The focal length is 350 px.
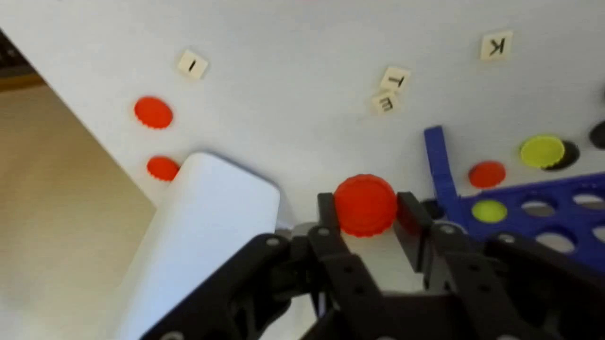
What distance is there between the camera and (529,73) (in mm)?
259

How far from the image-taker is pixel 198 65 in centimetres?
27.7

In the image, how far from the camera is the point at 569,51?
0.801 ft

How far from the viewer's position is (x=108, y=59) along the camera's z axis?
280mm

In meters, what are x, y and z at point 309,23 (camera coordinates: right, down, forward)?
(0.004, -0.105, 0.246)

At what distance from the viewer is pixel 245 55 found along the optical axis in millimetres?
268

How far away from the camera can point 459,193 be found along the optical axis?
0.356 metres

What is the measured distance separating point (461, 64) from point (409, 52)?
0.041 m

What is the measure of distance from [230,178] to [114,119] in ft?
0.394

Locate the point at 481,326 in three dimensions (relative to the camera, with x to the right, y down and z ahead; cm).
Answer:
(3.8, 3.3, 7.5)

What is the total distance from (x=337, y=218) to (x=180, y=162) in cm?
26.2

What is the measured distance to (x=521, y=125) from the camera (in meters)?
0.292

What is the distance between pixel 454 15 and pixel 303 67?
0.111 m

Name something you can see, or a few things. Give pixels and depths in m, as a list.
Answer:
- yellow chip (489, 211): 0.281 m
- orange chip (365, 207): 0.160 m

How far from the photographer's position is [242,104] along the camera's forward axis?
300 millimetres

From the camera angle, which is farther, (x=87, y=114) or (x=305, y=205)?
(x=305, y=205)

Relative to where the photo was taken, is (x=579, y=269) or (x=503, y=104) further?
(x=503, y=104)

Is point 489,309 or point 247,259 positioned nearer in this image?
point 489,309
